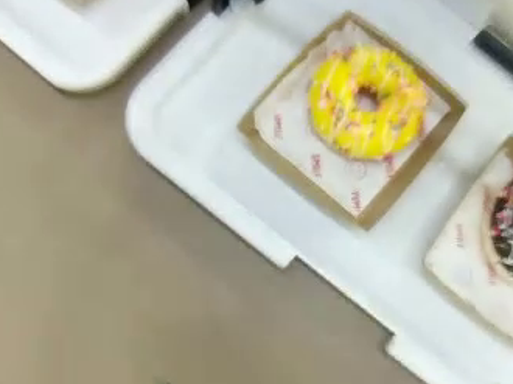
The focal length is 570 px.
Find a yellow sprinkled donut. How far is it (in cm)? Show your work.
Position in the image: (369, 100)
Edge pixels: (310, 101), (428, 101)
Size in the image = 428 − 310 = 118 px
True size ≈ 9.5 cm
Depth = focal length × true size / size in the image = 570 × 9.5 / 118 = 45.9 cm
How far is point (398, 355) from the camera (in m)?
0.417
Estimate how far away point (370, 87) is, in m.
0.435
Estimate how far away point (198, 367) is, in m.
0.427
